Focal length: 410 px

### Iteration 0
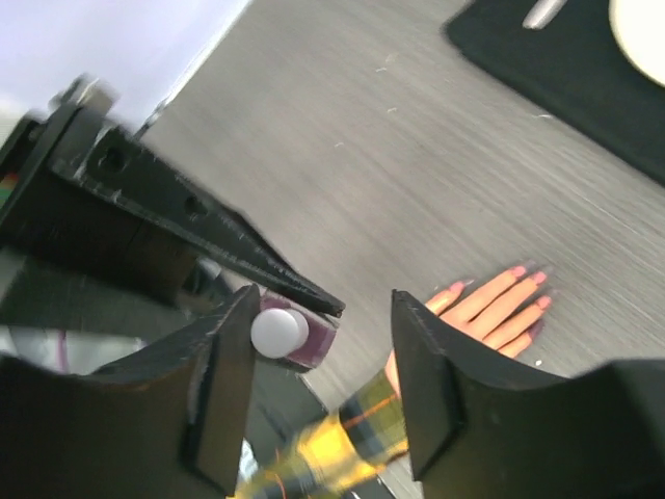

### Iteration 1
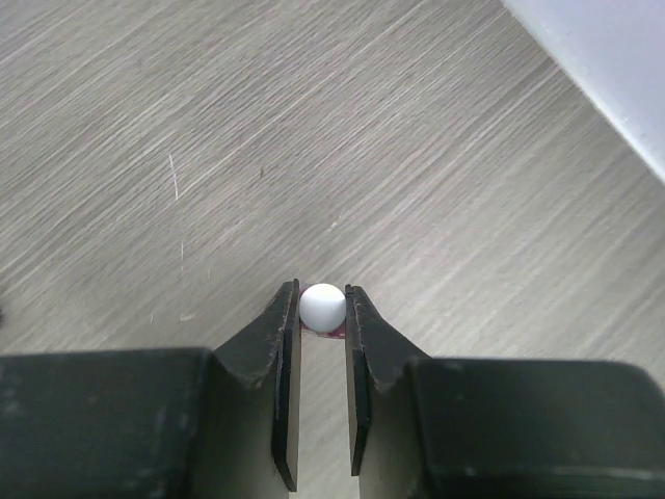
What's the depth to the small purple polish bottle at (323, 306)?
12.6 cm

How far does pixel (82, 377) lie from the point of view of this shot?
3.4 cm

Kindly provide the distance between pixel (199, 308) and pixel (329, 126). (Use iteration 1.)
13.0 cm

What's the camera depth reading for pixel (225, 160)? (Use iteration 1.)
23.8 cm

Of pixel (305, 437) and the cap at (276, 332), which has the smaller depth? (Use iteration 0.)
the cap at (276, 332)

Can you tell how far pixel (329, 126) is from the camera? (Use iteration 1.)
24.5 cm

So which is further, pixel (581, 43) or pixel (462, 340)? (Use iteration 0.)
pixel (581, 43)

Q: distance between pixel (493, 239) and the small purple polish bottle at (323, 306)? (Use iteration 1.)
15.6 cm

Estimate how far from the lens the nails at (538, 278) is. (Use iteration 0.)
36.6 cm

